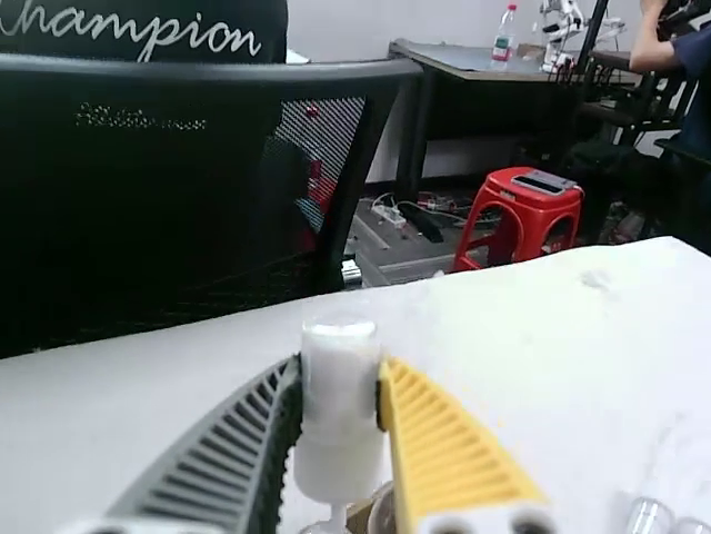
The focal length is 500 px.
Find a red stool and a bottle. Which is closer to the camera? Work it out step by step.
Red stool: pixel (537, 200), depth ≈ 156.9 cm
Bottle: pixel (502, 50), depth ≈ 200.6 cm
Compare the depths: 156.9 < 200.6
Closer: red stool
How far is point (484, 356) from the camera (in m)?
0.416
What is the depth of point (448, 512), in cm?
7.7
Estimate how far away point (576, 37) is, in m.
1.986
